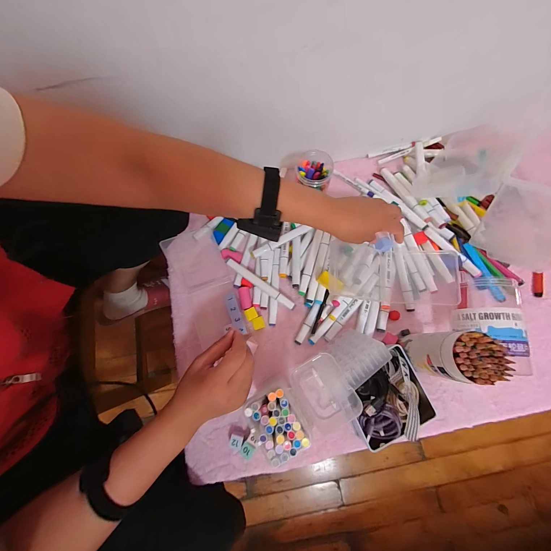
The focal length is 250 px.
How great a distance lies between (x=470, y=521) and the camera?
2.596 ft

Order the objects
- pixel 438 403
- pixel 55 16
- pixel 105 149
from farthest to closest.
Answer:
pixel 438 403
pixel 55 16
pixel 105 149

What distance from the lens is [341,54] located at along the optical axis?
357mm

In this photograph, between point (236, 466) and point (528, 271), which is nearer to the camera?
point (236, 466)

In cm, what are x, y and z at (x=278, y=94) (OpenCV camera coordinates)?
(0.4, -29.7, 41.1)

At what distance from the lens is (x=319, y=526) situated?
2.595ft

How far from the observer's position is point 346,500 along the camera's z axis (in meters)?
0.810

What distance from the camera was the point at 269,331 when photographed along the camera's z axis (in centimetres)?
47.0

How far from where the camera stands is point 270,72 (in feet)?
1.234

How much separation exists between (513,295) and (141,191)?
60.9 centimetres

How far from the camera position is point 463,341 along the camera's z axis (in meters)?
0.300

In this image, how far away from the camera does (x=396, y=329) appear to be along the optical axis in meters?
0.462

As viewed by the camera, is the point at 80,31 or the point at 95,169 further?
the point at 80,31

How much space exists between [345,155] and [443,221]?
23.6 cm

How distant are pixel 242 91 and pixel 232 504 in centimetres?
74.7

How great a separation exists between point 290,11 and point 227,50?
93 millimetres

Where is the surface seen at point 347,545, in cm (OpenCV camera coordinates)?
(22.6, 85.1, 79.1)

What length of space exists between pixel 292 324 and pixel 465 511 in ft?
3.071

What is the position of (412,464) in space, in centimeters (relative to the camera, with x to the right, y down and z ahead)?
(45.0, 61.9, 82.4)

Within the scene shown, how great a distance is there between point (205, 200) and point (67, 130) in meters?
0.135

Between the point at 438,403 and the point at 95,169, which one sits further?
the point at 438,403

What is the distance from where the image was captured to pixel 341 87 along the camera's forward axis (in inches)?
15.76

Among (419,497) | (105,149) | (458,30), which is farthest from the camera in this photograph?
(419,497)
